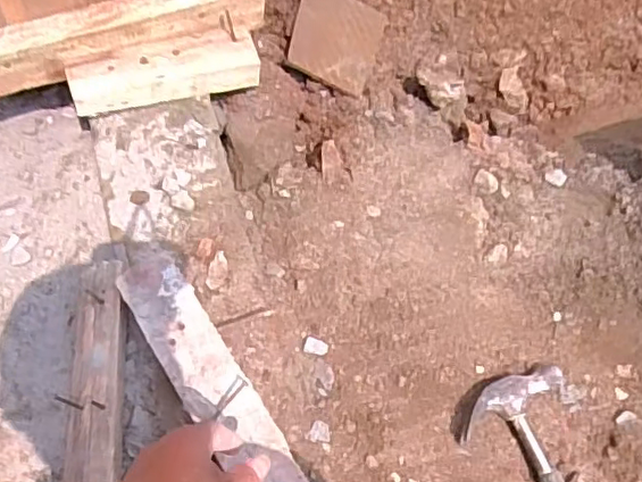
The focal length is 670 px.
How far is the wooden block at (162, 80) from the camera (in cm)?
74.3
